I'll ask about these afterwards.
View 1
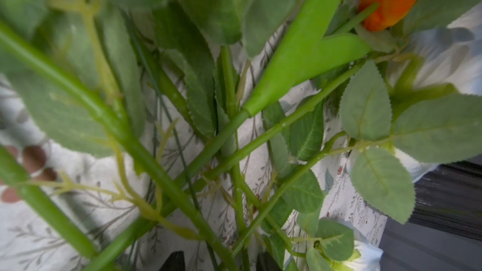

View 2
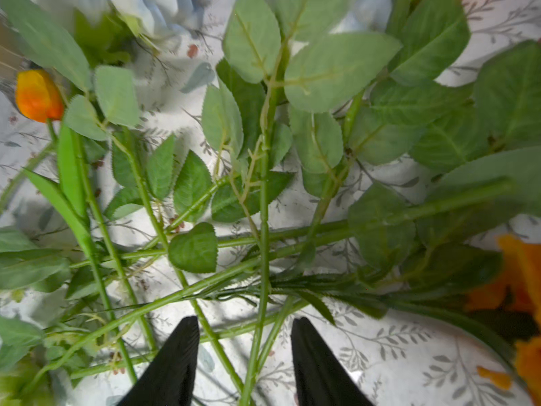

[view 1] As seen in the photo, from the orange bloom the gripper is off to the left.
